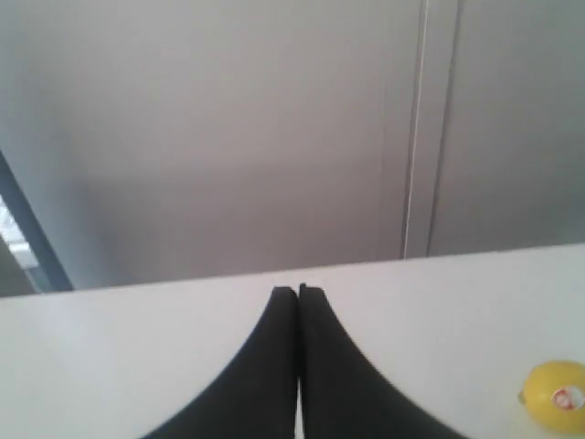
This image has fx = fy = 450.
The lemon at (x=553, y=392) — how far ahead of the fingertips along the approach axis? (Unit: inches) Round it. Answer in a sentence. Moving straight along its axis, the tool tip reaches the level of the lemon at (x=553, y=392) after 7 inches.
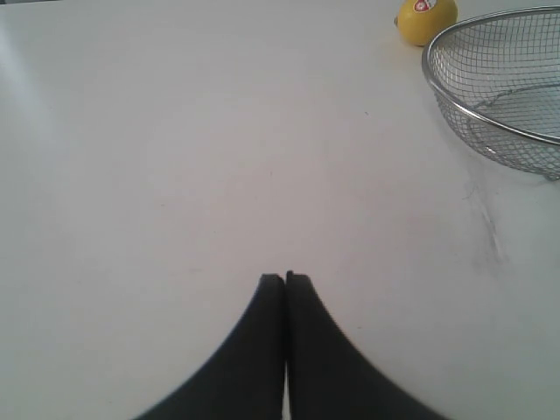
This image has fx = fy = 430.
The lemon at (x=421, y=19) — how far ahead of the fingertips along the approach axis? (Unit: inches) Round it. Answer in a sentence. Moving straight along its axis, the tool tip reaches the level of the lemon at (x=421, y=19) after 15 inches.
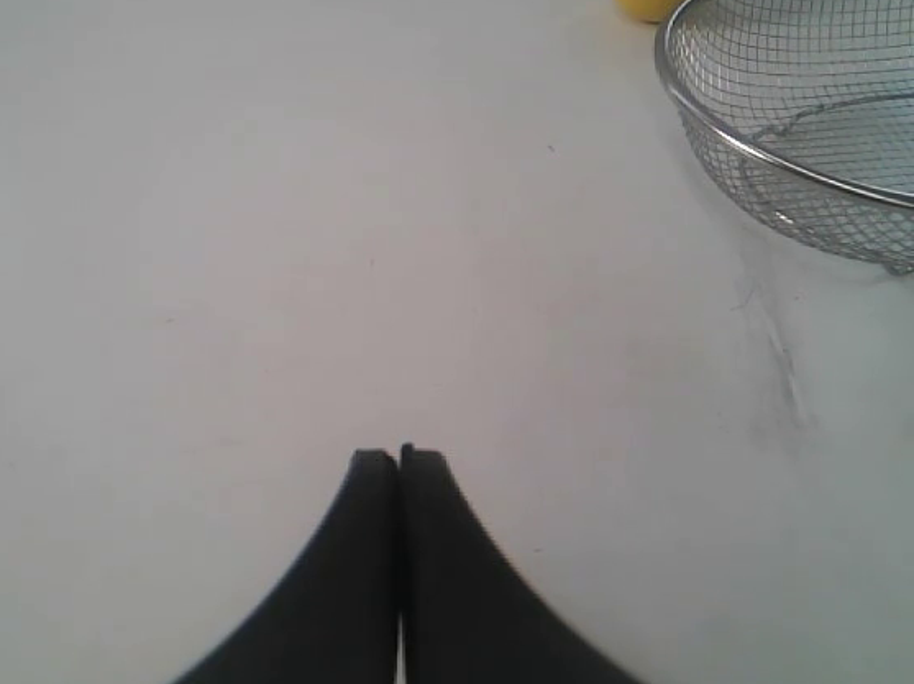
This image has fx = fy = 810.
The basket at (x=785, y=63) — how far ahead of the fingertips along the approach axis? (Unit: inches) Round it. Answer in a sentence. Moving straight along its axis, the tool tip reaches the level of the basket at (x=785, y=63) after 12 inches.
